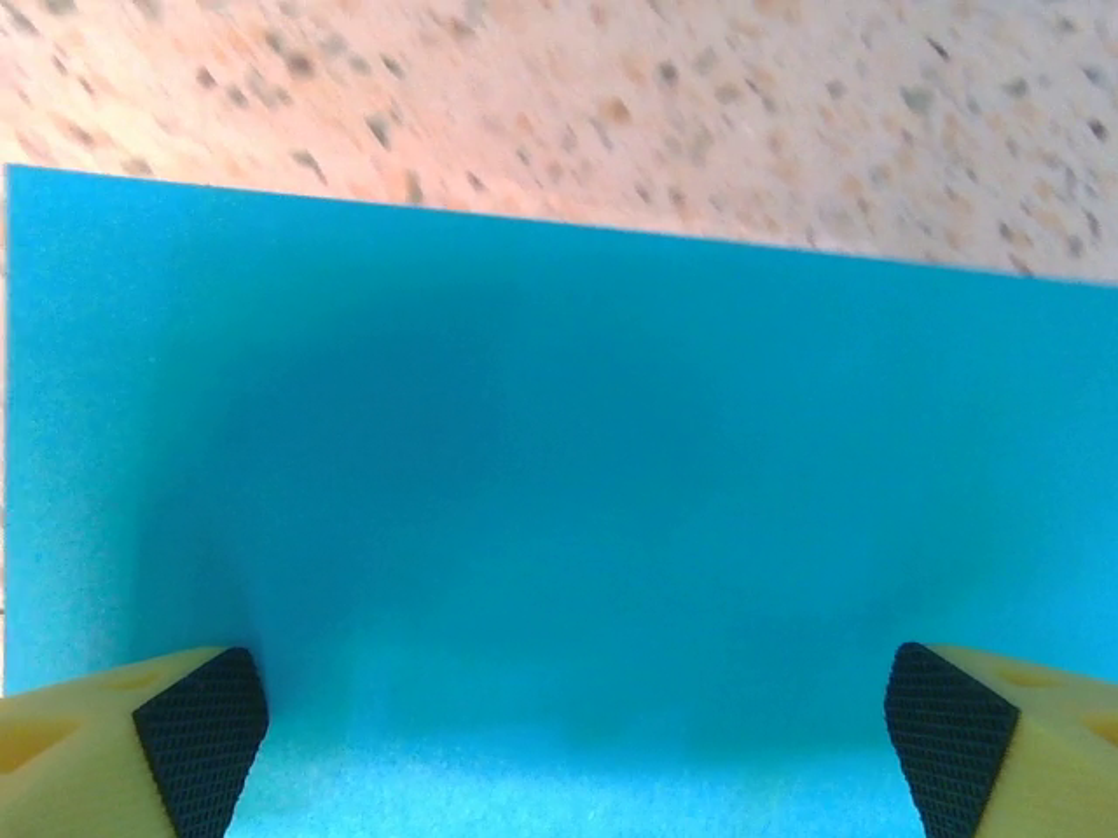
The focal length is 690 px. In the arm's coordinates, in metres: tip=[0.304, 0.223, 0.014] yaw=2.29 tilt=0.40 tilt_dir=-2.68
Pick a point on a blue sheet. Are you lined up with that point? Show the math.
Blue sheet: pixel (559, 489)
Where the gripper would land: (567, 664)
Gap right in the picture ≈ -0.001 m
Gap up in the picture ≈ 0.025 m
Picture right, in the arm's axes = (cos(yaw), sin(yaw)) = (cos(2.29), sin(2.29)) = (-0.659, 0.752)
Picture up, in the arm's axes = (-sin(yaw), cos(yaw)) = (-0.752, -0.659)
Move = gap right · picture right + gap up · picture up = -0.001 · (-0.659, 0.752) + 0.025 · (-0.752, -0.659) = (-0.018, -0.017) m
New position = tip + move = (0.304, 0.223) + (-0.018, -0.017) = (0.286, 0.206) m
Length of the move = √((-0.018)² + (-0.017)²) = 0.025 m
Lined up (within 0.02 m)? 0.025 ≥ 0.02, so no
